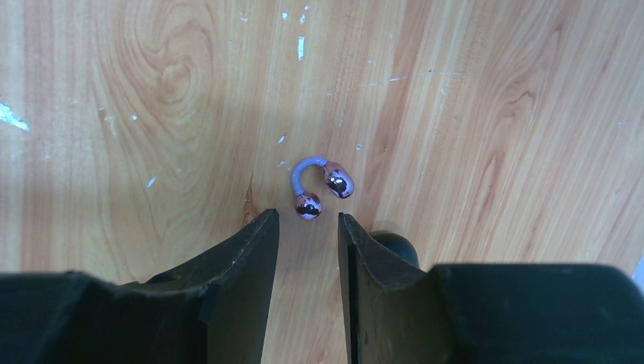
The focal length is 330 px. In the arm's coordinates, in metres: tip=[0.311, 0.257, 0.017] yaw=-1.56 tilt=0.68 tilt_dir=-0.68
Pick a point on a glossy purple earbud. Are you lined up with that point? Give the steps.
Glossy purple earbud: at (339, 181)
Where the gripper would land if it went straight down: (300, 214)
Offset right in the image ≈ 0.014 m
Offset up in the image ≈ 0.017 m
Image right, in the arm's axes = (cos(yaw), sin(yaw)) = (cos(-1.56), sin(-1.56)) = (0.011, -1.000)
Image up, in the arm's axes = (-sin(yaw), cos(yaw)) = (1.000, 0.011)
Move = offset right × image right + offset up × image up = 0.014 × (0.011, -1.000) + 0.017 × (1.000, 0.011) = (0.017, -0.014) m
New position = tip + move = (0.311, 0.257) + (0.017, -0.014) = (0.328, 0.243) m
Distance to move = √(0.017² + (-0.014)²) = 0.022 m
Lined up (within 0.02 m)? 0.022 ≥ 0.02, so no
